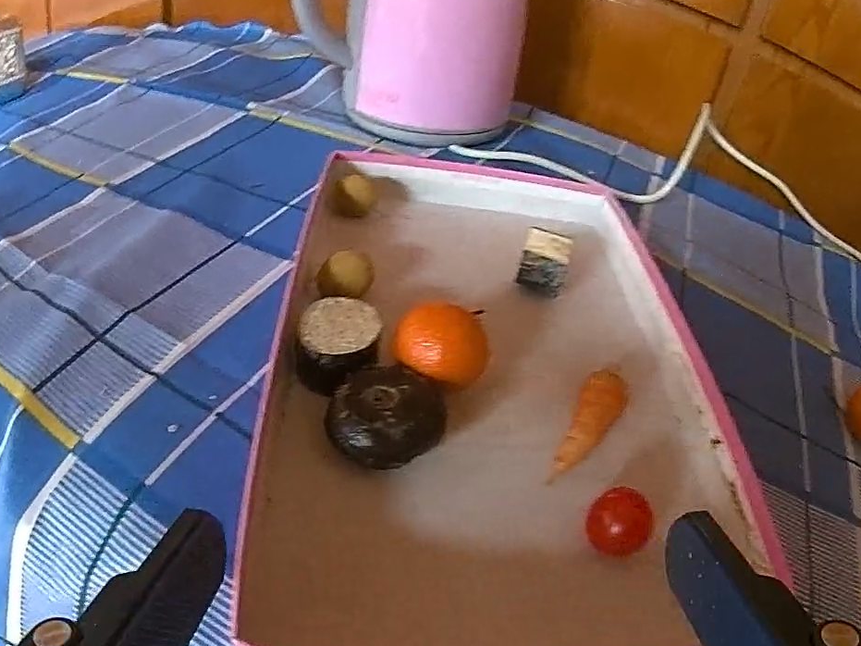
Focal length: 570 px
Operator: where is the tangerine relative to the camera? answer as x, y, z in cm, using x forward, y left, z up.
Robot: (22.1, 0.1, 0.3)
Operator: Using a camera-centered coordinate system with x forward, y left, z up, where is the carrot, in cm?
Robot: (22.9, -6.2, -2.5)
